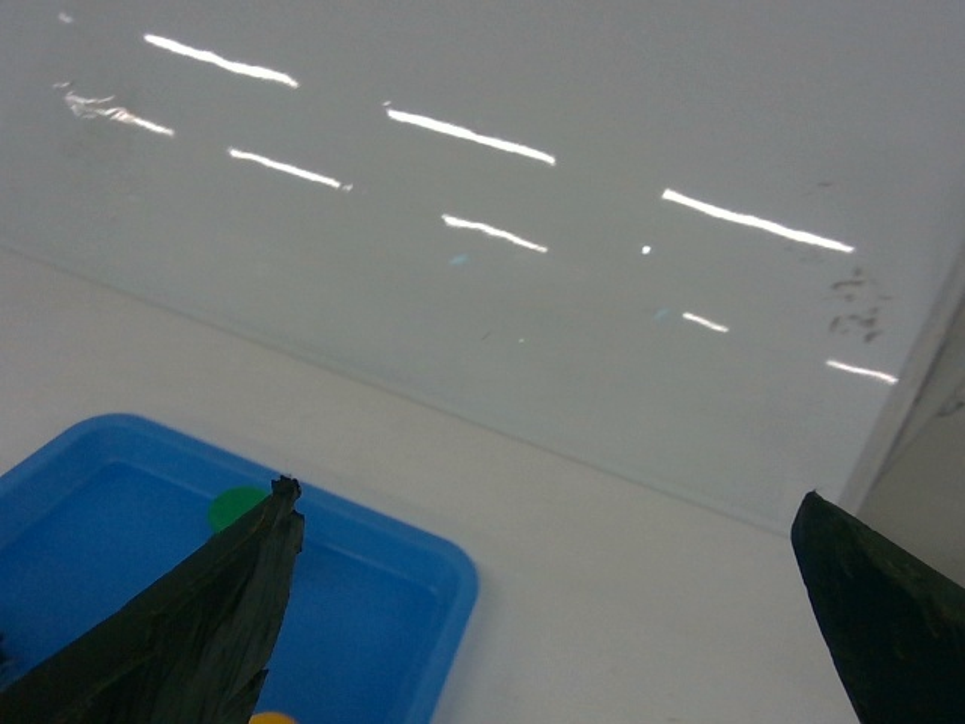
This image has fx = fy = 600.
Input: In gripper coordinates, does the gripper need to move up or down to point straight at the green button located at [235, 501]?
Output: To aim directly at the green button located at [235, 501], the end effector must shift, in its own frame, down.
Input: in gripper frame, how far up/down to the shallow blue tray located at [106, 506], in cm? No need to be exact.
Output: The gripper's vertical error to the shallow blue tray located at [106, 506], expressed in its own frame, is 23 cm down.
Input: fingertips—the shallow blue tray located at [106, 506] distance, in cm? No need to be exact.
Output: The shallow blue tray located at [106, 506] is 45 cm away.
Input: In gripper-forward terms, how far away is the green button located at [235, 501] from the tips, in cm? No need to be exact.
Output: 20 cm ahead.
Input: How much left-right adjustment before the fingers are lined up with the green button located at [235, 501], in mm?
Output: That's 172 mm left.
